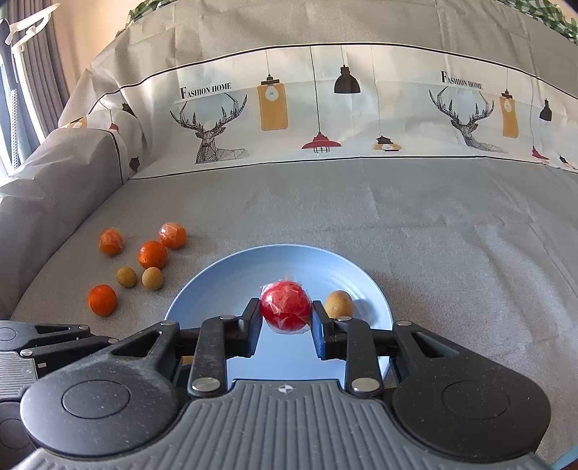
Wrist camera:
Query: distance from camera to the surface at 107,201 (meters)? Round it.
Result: 0.46 meters from the camera.
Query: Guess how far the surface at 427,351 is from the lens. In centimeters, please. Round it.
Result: 8 centimeters from the camera.
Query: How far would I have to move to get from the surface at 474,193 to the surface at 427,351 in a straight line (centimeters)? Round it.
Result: About 40 centimeters, straight-line.
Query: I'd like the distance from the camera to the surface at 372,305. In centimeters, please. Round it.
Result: 22 centimeters.
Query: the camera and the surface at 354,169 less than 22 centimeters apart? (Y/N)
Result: N
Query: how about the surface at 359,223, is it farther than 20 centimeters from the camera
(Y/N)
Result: Y
